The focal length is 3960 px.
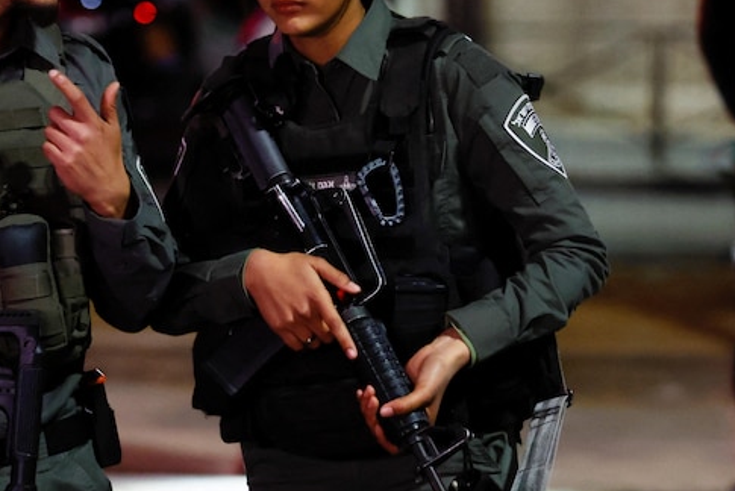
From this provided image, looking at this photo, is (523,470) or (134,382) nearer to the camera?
(523,470)

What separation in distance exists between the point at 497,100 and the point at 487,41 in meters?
35.1

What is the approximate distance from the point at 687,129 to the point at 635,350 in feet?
52.9

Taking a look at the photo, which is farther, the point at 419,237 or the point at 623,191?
the point at 623,191

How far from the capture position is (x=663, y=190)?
28664mm

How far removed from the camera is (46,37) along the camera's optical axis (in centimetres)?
665

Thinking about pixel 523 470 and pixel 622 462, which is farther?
pixel 622 462

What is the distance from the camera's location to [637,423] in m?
15.3

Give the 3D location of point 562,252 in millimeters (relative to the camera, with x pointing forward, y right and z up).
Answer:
(6706, 331, -12)

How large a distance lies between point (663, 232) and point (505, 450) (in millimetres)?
17703

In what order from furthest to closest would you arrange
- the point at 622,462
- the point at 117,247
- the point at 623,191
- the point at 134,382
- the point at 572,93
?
1. the point at 572,93
2. the point at 623,191
3. the point at 134,382
4. the point at 622,462
5. the point at 117,247

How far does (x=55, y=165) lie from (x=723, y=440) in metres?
8.80

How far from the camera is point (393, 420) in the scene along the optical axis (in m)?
6.38

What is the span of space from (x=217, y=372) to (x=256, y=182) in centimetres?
35

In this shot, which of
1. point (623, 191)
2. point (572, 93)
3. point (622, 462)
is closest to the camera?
point (622, 462)

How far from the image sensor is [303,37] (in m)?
6.97

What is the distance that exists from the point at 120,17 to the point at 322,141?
23114 mm

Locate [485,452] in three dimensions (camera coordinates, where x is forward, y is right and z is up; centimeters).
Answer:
(687, 20, -36)

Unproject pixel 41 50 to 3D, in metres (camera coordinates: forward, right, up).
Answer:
(6.60, -0.54, 0.33)

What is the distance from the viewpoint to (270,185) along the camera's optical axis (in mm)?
6682

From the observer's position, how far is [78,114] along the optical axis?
20.3 ft

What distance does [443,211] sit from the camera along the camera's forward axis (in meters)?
6.81

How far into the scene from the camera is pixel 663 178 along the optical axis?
29.1m
